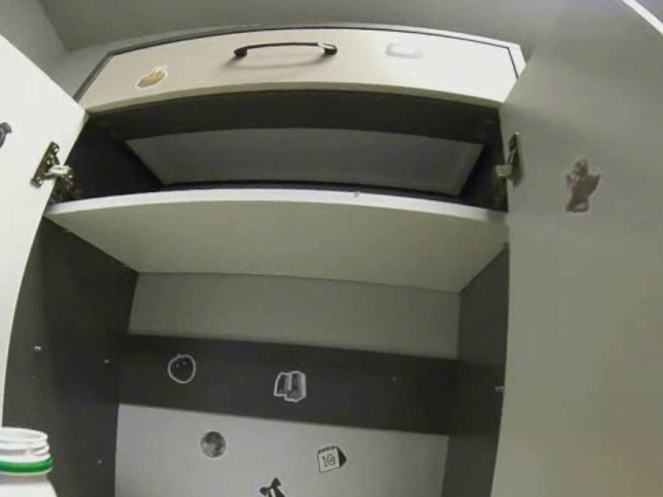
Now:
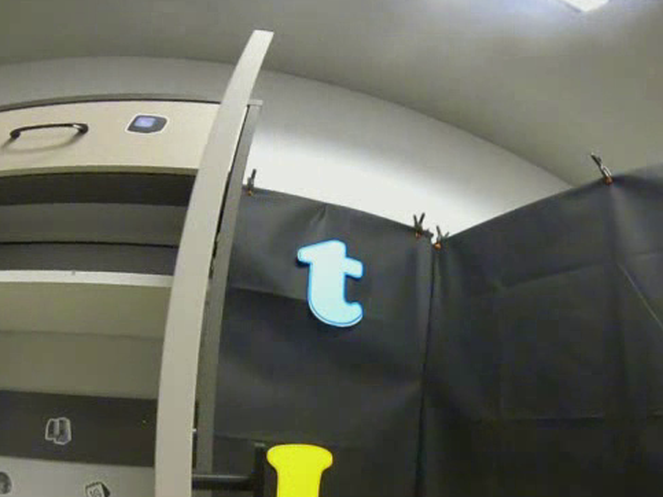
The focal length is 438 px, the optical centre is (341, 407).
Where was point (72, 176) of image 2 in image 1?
[324, 95]
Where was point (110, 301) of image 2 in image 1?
[381, 234]
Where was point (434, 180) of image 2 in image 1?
hidden
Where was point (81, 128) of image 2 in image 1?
[328, 48]
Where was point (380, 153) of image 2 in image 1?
hidden
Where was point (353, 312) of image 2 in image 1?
hidden
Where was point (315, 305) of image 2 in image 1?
hidden
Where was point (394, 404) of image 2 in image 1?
hidden
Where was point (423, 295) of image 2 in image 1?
hidden
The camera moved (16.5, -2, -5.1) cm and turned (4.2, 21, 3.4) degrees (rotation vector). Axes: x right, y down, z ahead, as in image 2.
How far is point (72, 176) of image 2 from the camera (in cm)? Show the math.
In image 1: (324, 95)
Lens distortion: too large to triangulate
Depth by eye ≈ 39.6 cm
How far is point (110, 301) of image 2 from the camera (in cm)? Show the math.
In image 1: (381, 234)
Lens distortion: too large to triangulate
Depth by eye ≈ 47.1 cm
